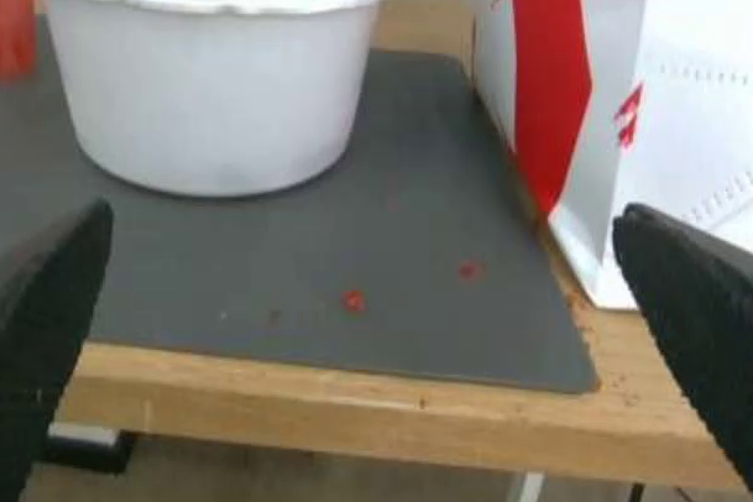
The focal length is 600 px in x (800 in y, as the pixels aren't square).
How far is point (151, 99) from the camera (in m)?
0.33
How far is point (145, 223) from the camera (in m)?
0.33
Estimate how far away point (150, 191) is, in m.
0.36
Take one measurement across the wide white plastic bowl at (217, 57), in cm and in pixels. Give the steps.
Actual span ~ 18.2 cm
Edges: (53, 41), (363, 72)
Span in the image = sqrt((363 - 53)**2 + (72 - 41)**2) = 312 px
